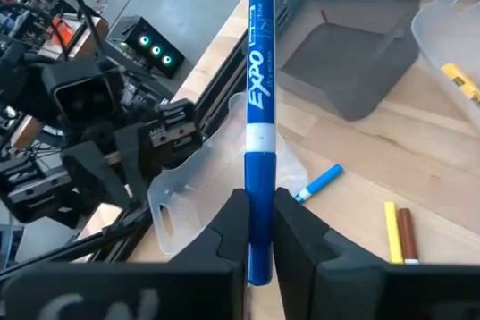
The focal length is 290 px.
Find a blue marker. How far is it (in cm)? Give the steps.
Position in the image: (262, 128)
Endpoints: (246, 141), (275, 141)
Size in the image = 275 - 246 = 29 px
Actual size ≈ 1.0 cm
Distance from the camera = focal length · actual size / size in the image = 290 · 1.0 / 29 = 10.0 cm
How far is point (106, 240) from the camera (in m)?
0.471
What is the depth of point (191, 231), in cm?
42.5
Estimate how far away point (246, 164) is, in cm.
10.1
